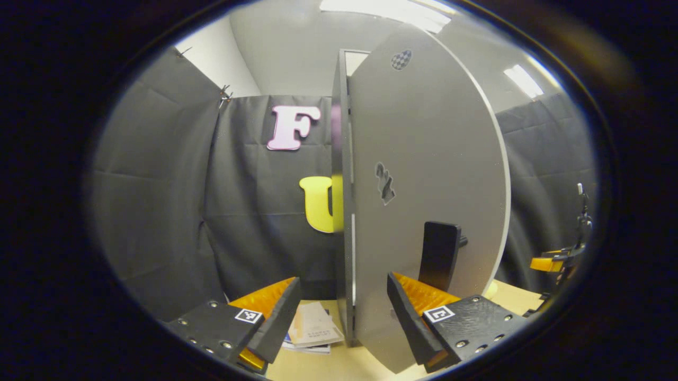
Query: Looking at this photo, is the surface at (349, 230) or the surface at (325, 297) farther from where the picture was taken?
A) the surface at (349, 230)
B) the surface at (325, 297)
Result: B
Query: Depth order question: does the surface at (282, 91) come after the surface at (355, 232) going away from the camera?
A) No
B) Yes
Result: B
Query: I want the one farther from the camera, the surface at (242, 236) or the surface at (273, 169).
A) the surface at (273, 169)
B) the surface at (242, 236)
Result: A
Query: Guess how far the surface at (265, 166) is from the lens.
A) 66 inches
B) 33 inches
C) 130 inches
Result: B
